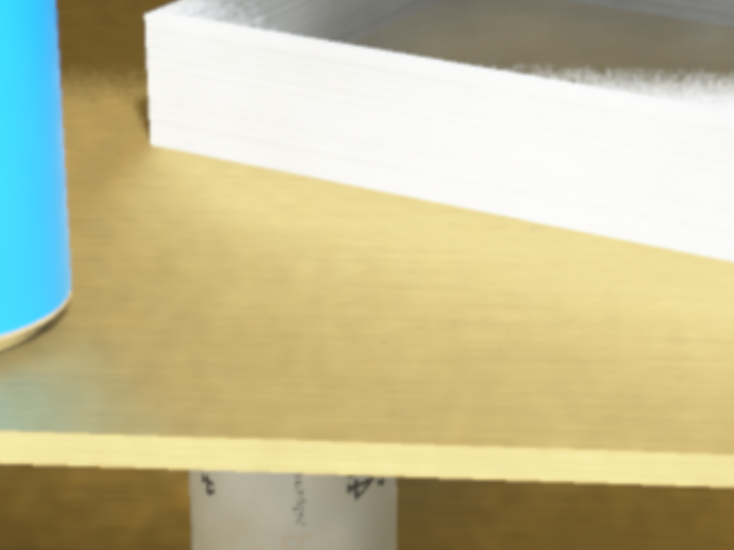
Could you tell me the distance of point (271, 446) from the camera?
477mm

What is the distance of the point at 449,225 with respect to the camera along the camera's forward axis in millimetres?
571

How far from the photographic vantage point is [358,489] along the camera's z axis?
723 mm

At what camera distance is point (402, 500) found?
2.729 ft

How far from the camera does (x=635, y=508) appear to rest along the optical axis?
82.4 cm
